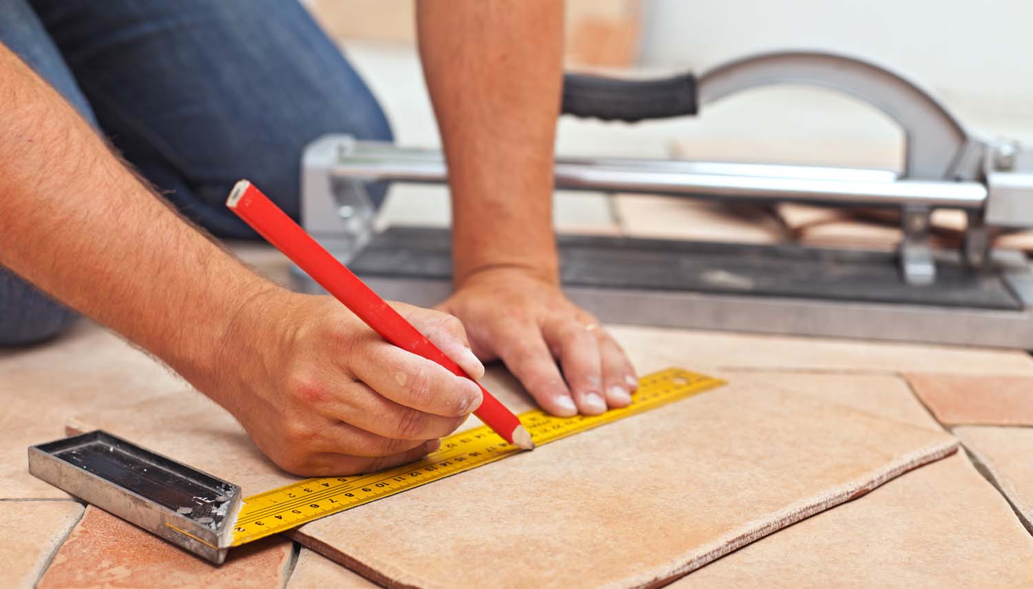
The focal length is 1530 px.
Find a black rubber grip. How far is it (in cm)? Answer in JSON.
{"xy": [628, 97], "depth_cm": 113.1}
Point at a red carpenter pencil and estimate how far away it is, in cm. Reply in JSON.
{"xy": [359, 297], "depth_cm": 69.2}
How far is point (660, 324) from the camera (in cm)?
111.5
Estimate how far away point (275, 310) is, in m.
0.743
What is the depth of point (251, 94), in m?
1.320
